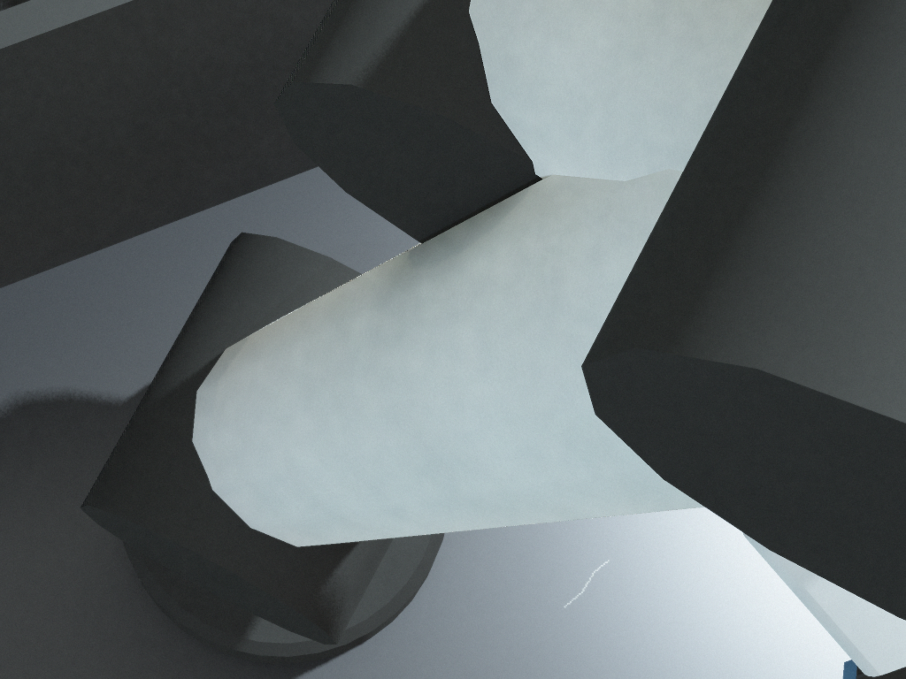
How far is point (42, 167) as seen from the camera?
2.424ft

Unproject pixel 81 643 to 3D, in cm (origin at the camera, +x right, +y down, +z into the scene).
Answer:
(-12.6, 10.3, 81.9)

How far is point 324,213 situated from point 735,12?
549mm

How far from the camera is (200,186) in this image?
2.711 feet

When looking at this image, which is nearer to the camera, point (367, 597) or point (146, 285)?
point (367, 597)

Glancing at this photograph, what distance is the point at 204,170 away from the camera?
810 mm

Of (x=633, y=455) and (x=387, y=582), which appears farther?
(x=387, y=582)

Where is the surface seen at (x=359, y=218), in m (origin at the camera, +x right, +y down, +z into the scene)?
(-0.033, -0.043, 0.858)

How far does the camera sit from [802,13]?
0.274m

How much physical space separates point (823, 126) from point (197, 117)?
511 mm

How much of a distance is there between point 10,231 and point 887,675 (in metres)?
0.353

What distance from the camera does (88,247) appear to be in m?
0.840

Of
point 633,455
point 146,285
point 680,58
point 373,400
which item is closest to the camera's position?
point 680,58

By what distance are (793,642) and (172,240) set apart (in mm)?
259

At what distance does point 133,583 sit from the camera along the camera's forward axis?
824mm

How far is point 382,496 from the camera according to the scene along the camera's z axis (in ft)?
1.705

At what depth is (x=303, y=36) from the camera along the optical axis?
722 millimetres

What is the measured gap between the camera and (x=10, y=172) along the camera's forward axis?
73.1cm

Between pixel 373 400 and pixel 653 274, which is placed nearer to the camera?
pixel 653 274

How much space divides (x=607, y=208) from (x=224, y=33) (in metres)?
0.355

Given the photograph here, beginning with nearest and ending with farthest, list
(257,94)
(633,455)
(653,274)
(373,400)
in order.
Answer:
1. (653,274)
2. (633,455)
3. (373,400)
4. (257,94)

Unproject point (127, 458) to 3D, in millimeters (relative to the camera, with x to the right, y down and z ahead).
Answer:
(-93, 34, 688)

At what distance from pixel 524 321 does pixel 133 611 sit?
463mm
